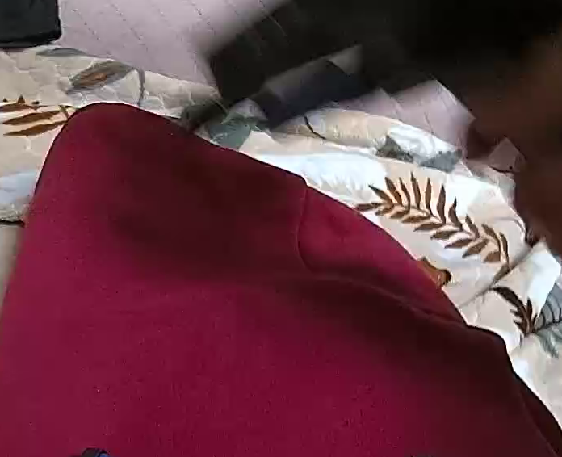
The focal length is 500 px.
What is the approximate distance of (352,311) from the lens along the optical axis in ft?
0.584

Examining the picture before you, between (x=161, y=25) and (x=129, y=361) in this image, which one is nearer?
(x=129, y=361)

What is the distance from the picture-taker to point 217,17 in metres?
0.502

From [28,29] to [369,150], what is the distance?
38.2cm

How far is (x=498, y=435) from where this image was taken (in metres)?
0.146

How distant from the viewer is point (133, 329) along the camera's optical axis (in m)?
0.153

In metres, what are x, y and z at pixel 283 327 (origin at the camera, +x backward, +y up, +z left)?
(-0.167, -0.033, -0.001)

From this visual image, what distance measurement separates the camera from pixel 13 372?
0.417 feet

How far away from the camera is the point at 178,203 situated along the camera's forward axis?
0.218 meters

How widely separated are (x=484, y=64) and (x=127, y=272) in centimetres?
13.6

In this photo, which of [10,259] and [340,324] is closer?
[340,324]

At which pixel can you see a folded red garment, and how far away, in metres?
(262,397), 0.142 metres

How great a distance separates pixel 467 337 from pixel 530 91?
0.100 meters

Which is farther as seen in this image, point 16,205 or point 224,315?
point 16,205

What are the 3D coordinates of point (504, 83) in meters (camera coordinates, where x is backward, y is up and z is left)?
(-0.117, 0.040, -0.057)

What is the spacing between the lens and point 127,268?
0.177m

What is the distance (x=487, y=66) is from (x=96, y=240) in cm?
14.8

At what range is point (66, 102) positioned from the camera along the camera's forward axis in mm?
446
